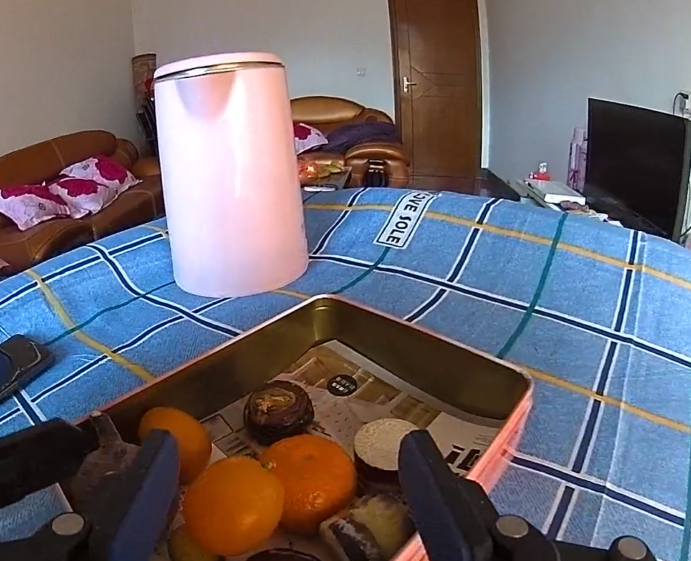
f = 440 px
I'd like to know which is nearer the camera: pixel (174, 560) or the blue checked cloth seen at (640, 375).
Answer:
pixel (174, 560)
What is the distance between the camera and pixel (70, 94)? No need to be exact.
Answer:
287 cm
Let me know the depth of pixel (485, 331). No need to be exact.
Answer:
32 cm
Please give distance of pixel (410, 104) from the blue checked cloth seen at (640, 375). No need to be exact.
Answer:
425 cm
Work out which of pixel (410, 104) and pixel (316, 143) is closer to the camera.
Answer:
pixel (316, 143)
